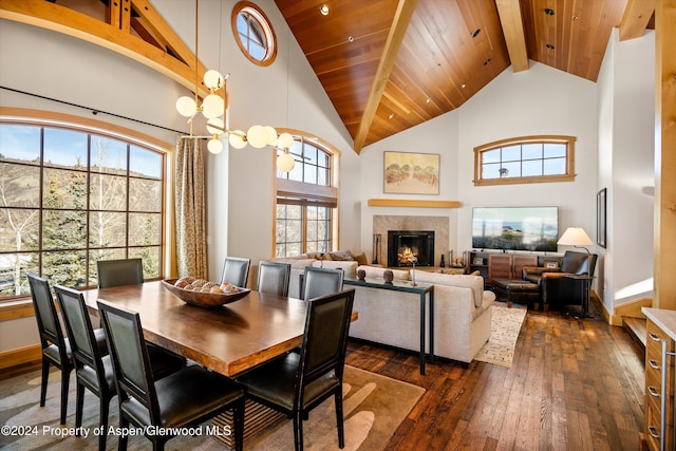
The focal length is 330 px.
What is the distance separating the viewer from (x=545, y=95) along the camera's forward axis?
279 inches

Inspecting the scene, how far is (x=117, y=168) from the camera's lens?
12.8ft

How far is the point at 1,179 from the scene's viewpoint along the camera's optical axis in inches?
121

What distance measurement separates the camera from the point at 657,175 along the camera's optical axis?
2.17 metres

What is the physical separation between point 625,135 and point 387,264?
4795 millimetres

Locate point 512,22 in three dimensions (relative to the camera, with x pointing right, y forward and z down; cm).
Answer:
(300, 560, -348)

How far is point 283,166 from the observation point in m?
3.02

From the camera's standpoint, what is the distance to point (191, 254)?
4.31m

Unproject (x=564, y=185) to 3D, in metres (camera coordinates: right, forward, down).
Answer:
(4.78, 6.87, -0.85)

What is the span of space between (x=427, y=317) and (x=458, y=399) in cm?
91

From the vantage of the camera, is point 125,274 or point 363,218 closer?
point 125,274

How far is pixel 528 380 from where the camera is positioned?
2.95 m

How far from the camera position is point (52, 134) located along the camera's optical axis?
336 centimetres

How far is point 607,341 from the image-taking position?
12.9ft

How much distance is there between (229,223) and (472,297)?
10.4ft

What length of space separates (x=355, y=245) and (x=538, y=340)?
13.5 feet

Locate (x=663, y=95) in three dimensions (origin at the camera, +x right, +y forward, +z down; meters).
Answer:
(2.09, 2.09, -0.83)

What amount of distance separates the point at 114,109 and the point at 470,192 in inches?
282

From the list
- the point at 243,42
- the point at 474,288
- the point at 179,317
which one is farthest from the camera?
the point at 243,42

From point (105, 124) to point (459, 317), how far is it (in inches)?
170

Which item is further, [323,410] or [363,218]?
[363,218]

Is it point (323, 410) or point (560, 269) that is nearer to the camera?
point (323, 410)

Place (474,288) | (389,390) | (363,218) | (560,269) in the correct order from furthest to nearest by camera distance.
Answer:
(363,218)
(560,269)
(474,288)
(389,390)
